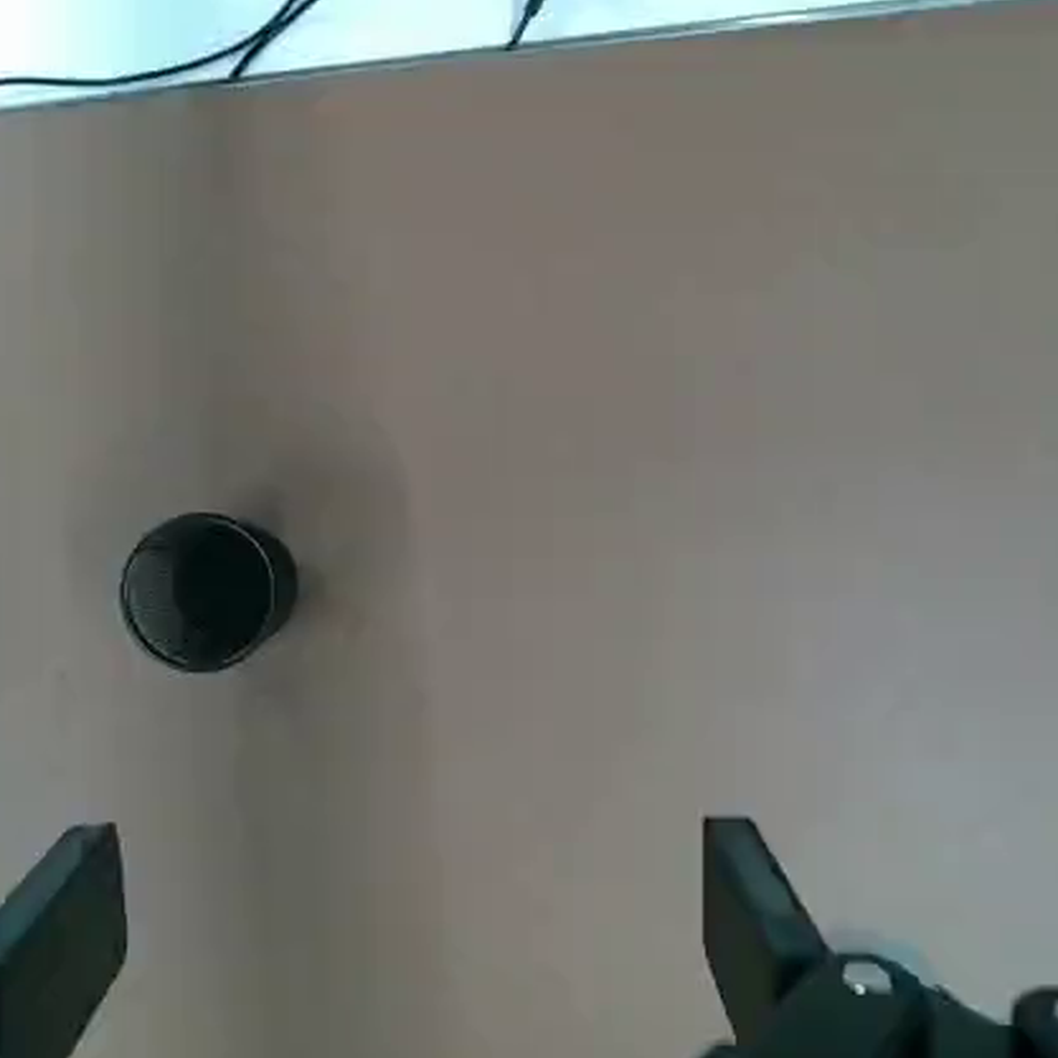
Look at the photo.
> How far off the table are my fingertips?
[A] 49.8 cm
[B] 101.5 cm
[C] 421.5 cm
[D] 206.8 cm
A
